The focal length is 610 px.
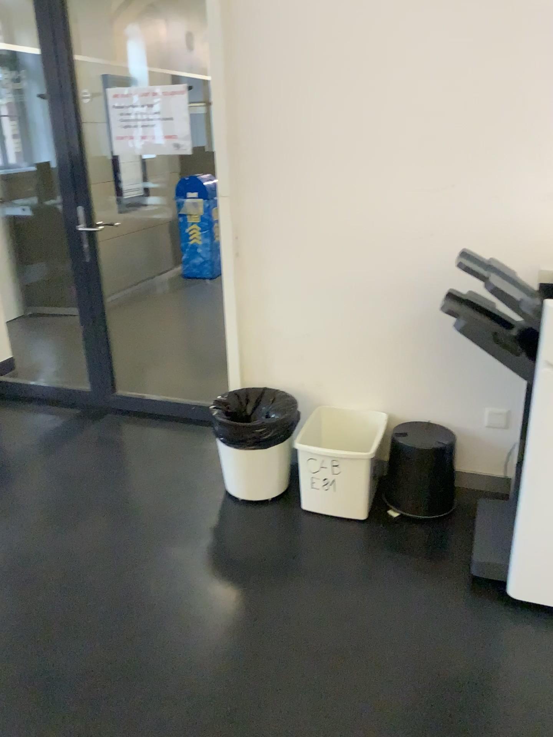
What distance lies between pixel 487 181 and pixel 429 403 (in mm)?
917

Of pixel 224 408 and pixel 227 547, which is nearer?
pixel 227 547

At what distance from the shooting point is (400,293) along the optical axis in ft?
8.14

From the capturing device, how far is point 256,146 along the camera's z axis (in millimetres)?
2457

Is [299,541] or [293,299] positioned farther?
[293,299]

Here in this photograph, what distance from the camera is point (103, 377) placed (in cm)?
345

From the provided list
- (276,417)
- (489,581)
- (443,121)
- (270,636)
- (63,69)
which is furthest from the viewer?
(63,69)

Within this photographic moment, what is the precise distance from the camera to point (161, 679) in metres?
1.76

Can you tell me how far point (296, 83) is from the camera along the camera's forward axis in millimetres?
2328

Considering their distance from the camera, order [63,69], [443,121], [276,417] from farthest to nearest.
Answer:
1. [63,69]
2. [276,417]
3. [443,121]

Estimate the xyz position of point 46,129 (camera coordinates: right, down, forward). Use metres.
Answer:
(-1.15, -1.16, 3.08)

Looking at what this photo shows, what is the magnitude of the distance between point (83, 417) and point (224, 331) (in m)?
1.16

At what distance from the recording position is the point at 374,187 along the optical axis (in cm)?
237

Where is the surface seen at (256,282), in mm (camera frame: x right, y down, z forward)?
(-82, -340, 2658)

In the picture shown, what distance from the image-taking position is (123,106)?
292cm

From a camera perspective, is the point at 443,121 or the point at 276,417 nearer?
the point at 443,121

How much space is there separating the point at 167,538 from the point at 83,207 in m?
1.80

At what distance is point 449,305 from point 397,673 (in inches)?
43.2

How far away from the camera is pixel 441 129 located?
2.22m

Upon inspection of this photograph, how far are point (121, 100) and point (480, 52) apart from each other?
1664 millimetres

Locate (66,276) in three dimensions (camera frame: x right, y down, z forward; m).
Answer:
(-1.19, -0.48, 3.50)

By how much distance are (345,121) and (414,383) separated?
1086 millimetres

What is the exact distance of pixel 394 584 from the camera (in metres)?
2.11
